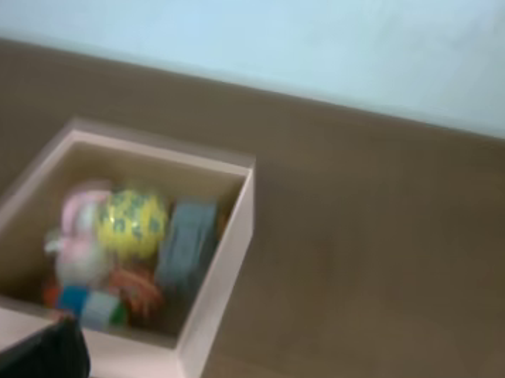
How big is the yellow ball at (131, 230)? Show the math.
Physical span: about 6.2 cm
Edges: (131, 190), (131, 258)
Span in pixels = 258 - 190 = 68 px
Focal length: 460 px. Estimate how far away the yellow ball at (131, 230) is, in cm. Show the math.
Depth = focal length * physical span / span in pixels = 460 * 6.2 / 68 = 41.9 cm
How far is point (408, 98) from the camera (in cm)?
67.4
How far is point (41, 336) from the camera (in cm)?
8.2
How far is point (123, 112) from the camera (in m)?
0.64
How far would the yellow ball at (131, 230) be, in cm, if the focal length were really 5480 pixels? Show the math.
Depth = focal length * physical span / span in pixels = 5480 * 6.2 / 68 = 499.6 cm
